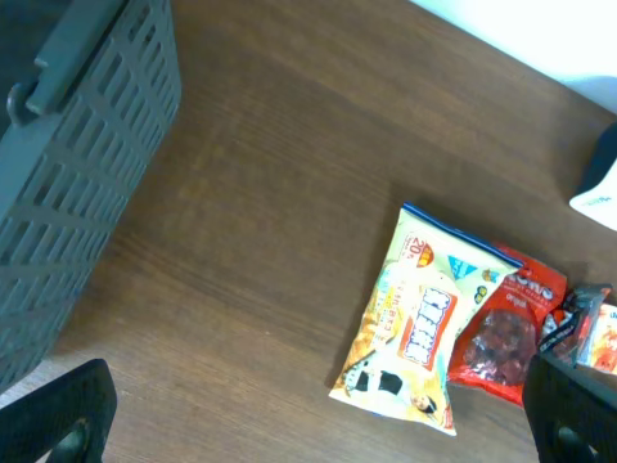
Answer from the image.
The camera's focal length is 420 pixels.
| left/right shift for the grey slatted basket @ (5,264) (centimetres; use signs: + is right) | -17.9 |
| approach-axis distance from fingertips to the snack bag @ (445,269) (centimetres) | 30.2 |
| the grey slatted basket @ (5,264) distance along gripper axis (centimetres) | 13.1 |
| lateral correction for the snack bag @ (445,269) | right |
